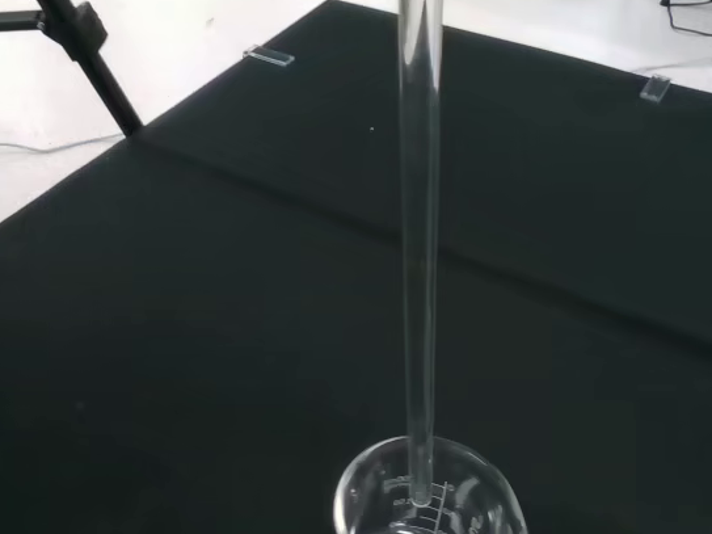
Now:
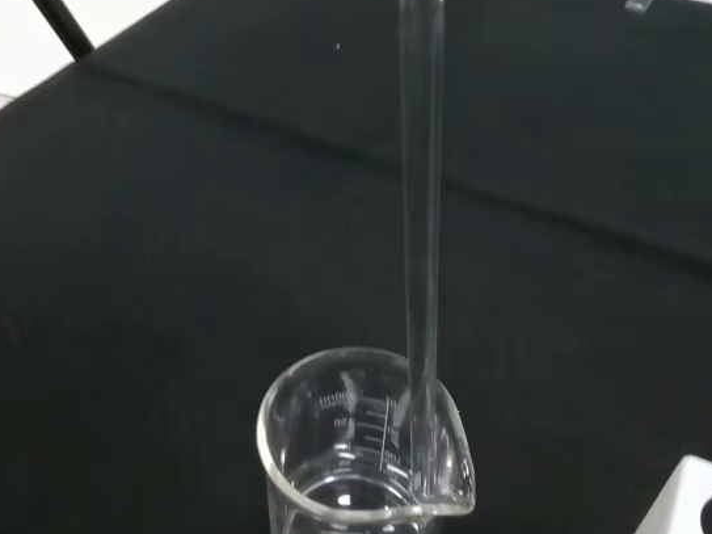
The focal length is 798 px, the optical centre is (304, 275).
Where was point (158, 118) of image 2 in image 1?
[206, 196]
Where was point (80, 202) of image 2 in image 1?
[137, 276]
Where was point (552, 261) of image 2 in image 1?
[582, 345]
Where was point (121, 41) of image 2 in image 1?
[169, 119]
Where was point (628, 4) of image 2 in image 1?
[643, 95]
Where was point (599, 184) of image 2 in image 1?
[623, 271]
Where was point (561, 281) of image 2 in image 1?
[591, 364]
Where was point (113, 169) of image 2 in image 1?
[166, 245]
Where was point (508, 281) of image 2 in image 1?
[541, 363]
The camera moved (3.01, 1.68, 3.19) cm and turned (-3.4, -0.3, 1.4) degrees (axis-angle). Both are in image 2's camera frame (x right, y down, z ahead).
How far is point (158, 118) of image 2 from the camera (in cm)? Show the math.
Match in image 1: (206, 196)
Lens distortion: small
With the camera's turn undone = (206, 196) rotated by (3.4, 0.3, -1.4) degrees = (207, 150)
Parallax in x = 207 - 158 = 49 px
Pixels from centre = 207 - 304 = -97 px
Depth = (focal length * move right - pixels from centre * move ahead) / parallax = (798 * 3.01 - (-97) * 3.19) / 49 = (2401.98 - (-309.43)) / 49 = 2711.41 / 49 = 55.3 cm
